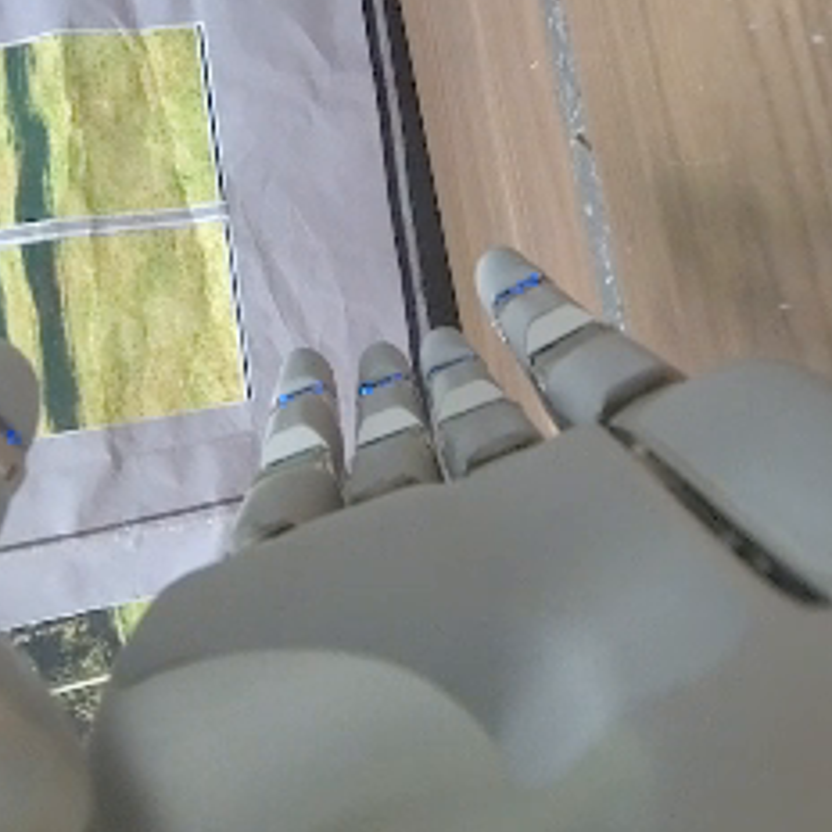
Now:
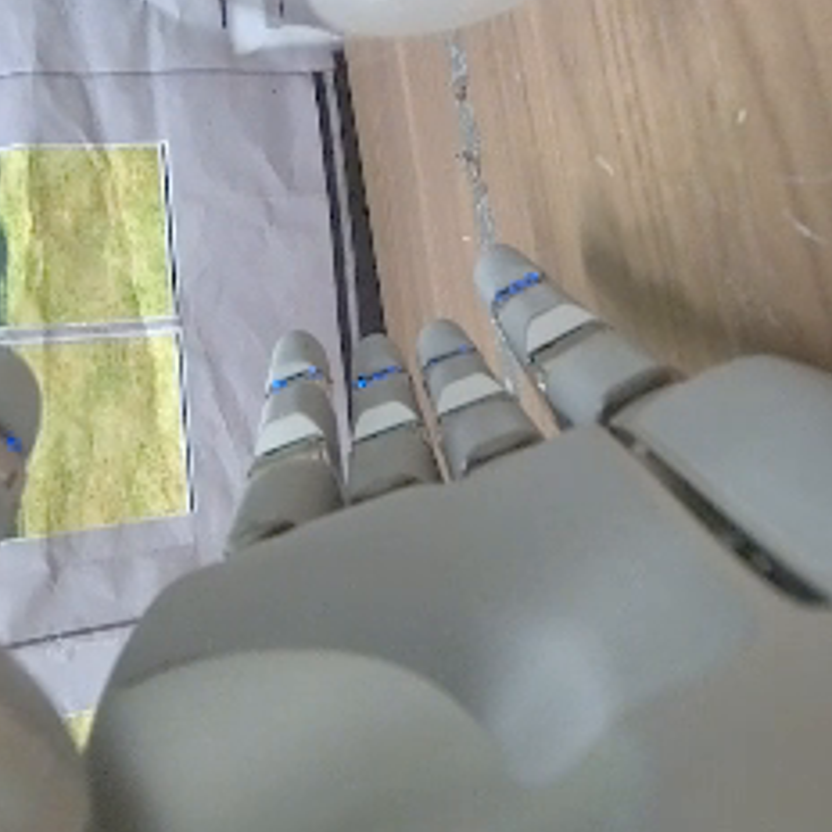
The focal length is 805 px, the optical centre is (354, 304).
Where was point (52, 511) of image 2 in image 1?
[111, 401]
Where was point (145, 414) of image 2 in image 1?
[197, 302]
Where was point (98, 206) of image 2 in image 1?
[137, 92]
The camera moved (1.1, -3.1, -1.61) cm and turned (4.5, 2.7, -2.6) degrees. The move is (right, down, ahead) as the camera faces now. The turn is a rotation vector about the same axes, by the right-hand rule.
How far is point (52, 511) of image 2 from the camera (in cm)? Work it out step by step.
Same point in image 1: (111, 401)
Lens distortion: small, but non-square pixels can throw off triangulation
Estimated depth ~ 49.1 cm
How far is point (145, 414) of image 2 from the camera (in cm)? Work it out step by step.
Same point in image 1: (197, 302)
Lens distortion: small, but non-square pixels can throw off triangulation
Estimated depth ~ 51.5 cm
